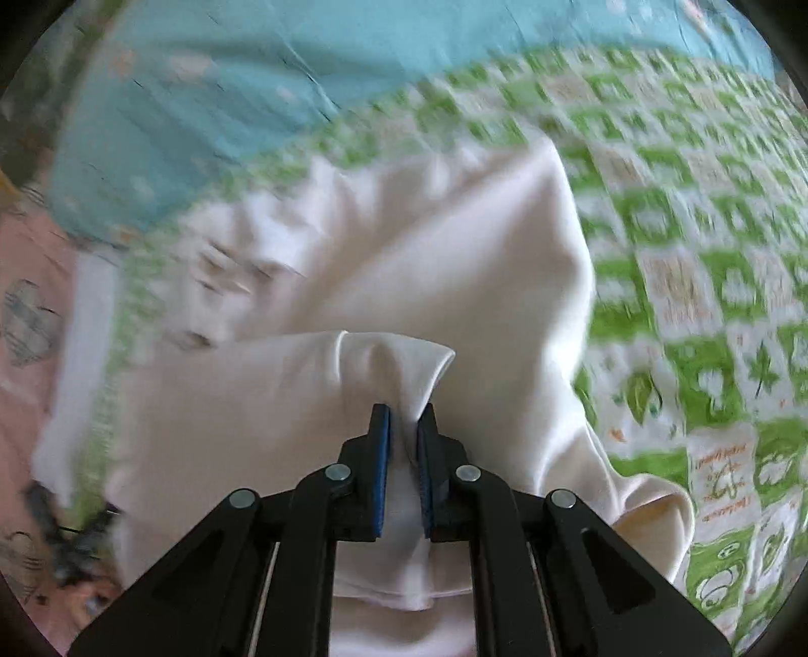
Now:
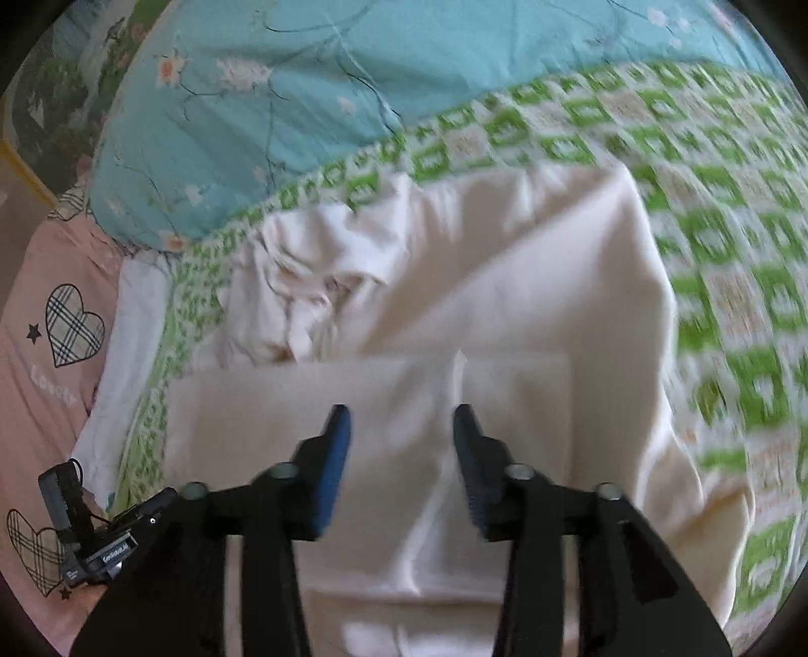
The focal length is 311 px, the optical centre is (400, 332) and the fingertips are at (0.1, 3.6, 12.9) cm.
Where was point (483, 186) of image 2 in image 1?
[400, 169]
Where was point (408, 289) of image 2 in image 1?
[322, 276]
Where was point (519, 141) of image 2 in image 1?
[449, 126]
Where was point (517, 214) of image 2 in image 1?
[429, 195]
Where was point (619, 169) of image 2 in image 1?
[545, 147]
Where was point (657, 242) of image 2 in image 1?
[584, 221]
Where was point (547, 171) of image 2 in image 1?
[464, 150]
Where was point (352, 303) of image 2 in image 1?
[270, 291]
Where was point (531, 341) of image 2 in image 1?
[431, 322]
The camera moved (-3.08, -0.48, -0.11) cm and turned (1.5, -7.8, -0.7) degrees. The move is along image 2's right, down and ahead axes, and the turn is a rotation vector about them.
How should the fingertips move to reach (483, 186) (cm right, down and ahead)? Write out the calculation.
Match in image 1: (400, 169)
Lens distortion: too large to triangulate
Estimated depth ≈ 20.2 cm
Right of the camera ≈ 6.0 cm
Down from the camera ≈ -10.6 cm
Offset = (right, down, depth) - fingertips = (6.0, -10.6, 20.2) - (0.1, 3.6, 12.9) = (5.9, -14.2, 7.3) cm
If I closed now, would that point be between the fingertips? no
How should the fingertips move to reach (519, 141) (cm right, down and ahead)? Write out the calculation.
Match in image 1: (449, 126)
Lens distortion: too large to triangulate
Estimated depth ≈ 21.4 cm
Right of the camera ≈ 10.1 cm
Down from the camera ≈ -16.2 cm
Offset = (right, down, depth) - fingertips = (10.1, -16.2, 21.4) - (0.1, 3.6, 12.9) = (10.0, -19.8, 8.5) cm
If I closed now, would that point be between the fingertips? no
